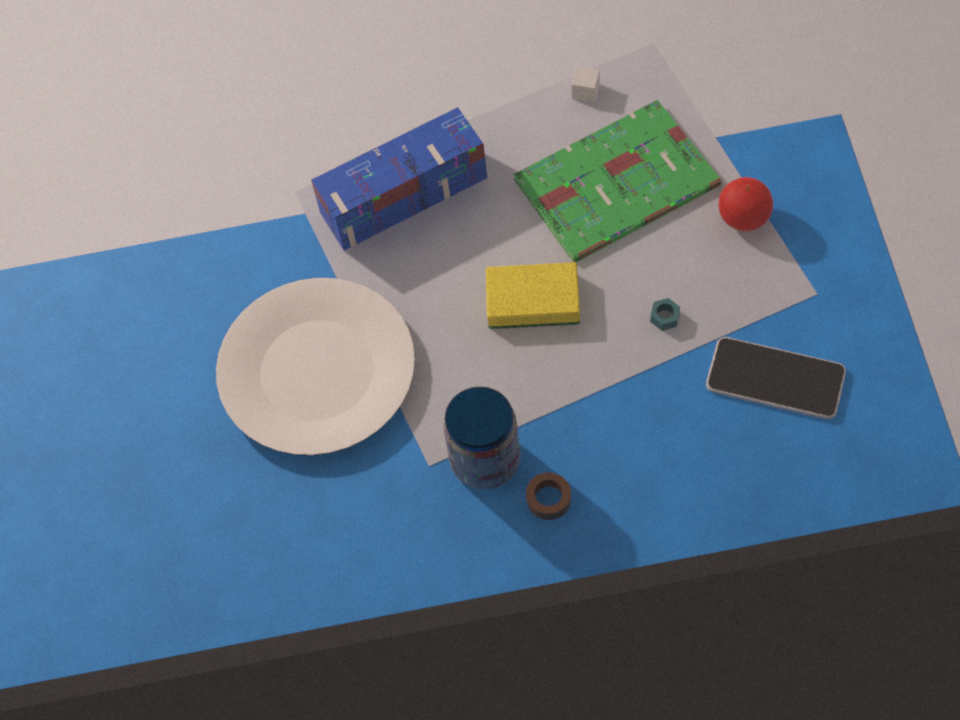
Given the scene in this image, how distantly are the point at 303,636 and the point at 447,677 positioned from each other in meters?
0.178

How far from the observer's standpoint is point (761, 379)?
1976 millimetres

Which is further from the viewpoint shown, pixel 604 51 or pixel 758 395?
pixel 604 51

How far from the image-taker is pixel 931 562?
154.1 centimetres

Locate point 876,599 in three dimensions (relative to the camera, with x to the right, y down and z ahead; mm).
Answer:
(373, 226, 1606)

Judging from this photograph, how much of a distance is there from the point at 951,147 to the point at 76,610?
6.560ft

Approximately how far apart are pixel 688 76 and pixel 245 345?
1571 millimetres

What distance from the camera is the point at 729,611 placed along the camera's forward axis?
156.2cm

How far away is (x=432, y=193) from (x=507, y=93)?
129.3cm

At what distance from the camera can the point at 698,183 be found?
6.901ft

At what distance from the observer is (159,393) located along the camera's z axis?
6.661 ft

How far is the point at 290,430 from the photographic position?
6.504 ft

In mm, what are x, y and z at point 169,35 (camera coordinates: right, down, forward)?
(-633, -662, 3479)

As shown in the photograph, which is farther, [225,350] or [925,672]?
[225,350]

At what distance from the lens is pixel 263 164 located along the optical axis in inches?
130.42

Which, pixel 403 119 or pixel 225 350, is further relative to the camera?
pixel 403 119

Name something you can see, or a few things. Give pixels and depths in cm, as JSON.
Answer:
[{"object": "book", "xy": [616, 180], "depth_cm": 211.4}, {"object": "box", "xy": [400, 178], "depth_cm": 205.9}]

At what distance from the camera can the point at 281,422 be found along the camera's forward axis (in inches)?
78.37
